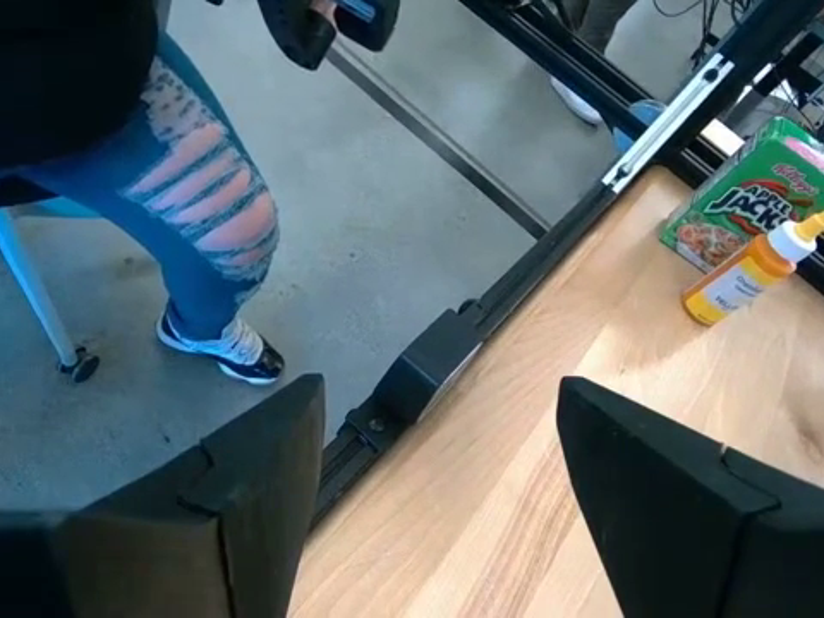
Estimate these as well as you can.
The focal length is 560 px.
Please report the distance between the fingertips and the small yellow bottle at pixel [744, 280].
39.0 cm.
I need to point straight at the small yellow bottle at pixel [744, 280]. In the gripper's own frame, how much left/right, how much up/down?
24.6 cm to the right, 7.0 cm down.
